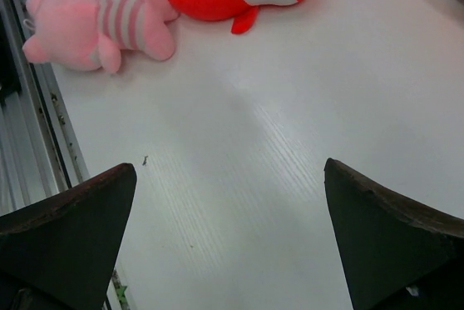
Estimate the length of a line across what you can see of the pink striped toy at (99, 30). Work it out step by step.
Real span ≈ 16.5 cm
Edges: (35, 31), (168, 29)
Span in pixels = sqrt((168 - 35)^2 + (31 - 29)^2) = 133 px
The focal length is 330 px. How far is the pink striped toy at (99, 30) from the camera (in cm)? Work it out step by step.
Depth = focal length * real span / span in pixels = 330 * 16.5 / 133 = 40.9 cm
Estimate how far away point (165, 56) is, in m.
0.427
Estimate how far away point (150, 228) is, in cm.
35.6
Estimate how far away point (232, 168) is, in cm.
36.0
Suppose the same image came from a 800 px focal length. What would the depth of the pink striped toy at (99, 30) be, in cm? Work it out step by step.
Depth = focal length * real span / span in pixels = 800 * 16.5 / 133 = 99.2 cm
